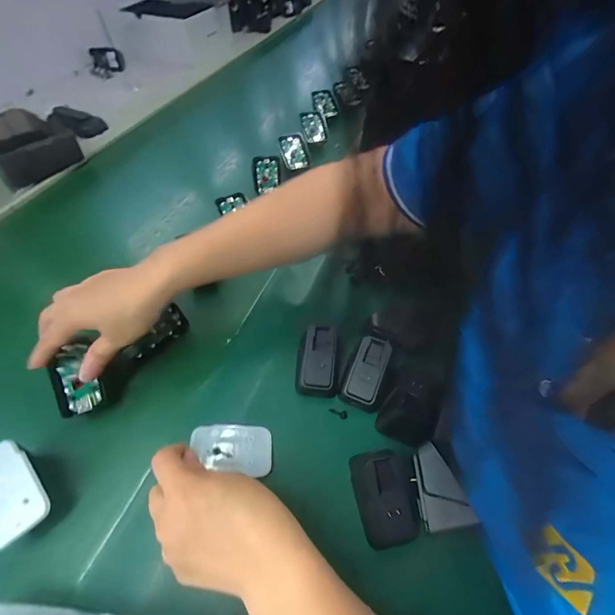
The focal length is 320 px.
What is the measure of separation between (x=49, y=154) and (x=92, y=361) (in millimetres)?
392

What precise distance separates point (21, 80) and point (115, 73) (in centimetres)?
17.7

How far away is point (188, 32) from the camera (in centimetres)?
72.1

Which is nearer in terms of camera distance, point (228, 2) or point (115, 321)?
point (115, 321)

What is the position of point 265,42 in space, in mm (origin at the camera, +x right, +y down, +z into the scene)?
(-115, -724, 884)

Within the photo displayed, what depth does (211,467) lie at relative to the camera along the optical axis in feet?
0.894

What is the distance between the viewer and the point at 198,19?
71.5 centimetres

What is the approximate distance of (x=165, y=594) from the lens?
0.781ft

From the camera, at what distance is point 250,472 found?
0.274 meters

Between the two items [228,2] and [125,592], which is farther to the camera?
[228,2]

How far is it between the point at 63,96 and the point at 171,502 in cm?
89.8

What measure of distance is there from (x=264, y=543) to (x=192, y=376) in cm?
22.1

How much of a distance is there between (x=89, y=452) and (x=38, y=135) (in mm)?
564

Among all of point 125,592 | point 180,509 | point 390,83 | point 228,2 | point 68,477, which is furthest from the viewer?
point 228,2

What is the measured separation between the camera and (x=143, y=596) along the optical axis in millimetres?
235

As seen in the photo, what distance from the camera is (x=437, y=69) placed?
68.3 centimetres

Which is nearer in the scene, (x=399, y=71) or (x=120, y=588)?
(x=120, y=588)

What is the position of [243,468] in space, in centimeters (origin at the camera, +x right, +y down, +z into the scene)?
(-5.4, 13.6, 27.5)

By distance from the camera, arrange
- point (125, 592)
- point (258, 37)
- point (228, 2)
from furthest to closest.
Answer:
1. point (258, 37)
2. point (228, 2)
3. point (125, 592)

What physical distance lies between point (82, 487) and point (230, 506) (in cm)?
20.0

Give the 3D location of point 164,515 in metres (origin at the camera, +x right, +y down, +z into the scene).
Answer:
(-0.090, 0.131, 0.204)

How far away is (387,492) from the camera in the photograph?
0.843ft

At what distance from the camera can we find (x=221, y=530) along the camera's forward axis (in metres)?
0.196
